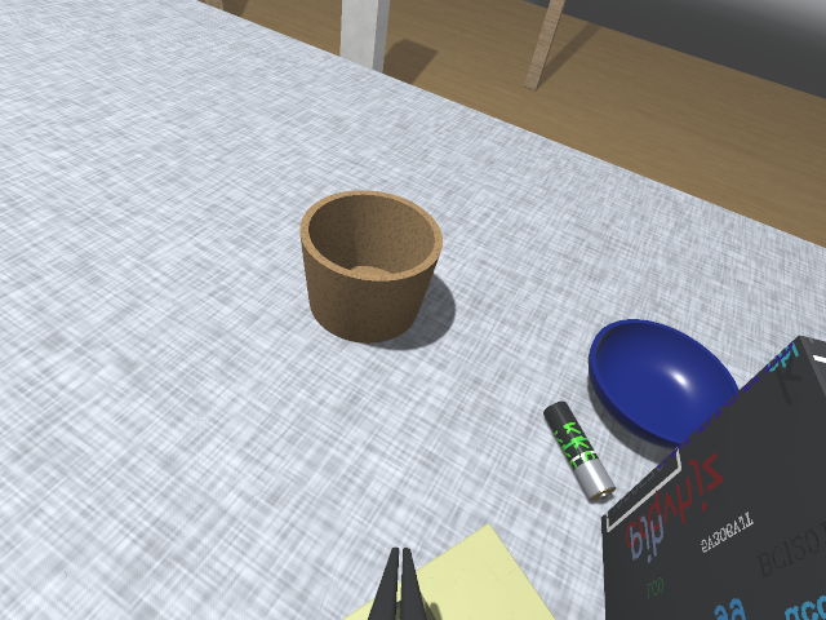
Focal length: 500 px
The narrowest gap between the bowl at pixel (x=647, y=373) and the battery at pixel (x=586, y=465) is 0.7 inches.
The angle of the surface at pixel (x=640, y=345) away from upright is 38 deg.
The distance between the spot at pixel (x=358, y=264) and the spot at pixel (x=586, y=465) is 7.3 inches.
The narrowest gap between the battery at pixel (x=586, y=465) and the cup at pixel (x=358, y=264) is 3.6 inches.
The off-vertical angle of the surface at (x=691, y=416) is 66 deg.
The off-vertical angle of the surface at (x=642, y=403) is 90 deg.
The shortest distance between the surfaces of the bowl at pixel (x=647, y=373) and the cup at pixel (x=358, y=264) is 3.9 inches.
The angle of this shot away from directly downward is 44 deg.
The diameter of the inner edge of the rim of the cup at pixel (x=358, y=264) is 2.8 inches.
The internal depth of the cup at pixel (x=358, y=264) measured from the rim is 2.1 inches.
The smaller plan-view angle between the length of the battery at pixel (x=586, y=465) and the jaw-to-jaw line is 70 deg.
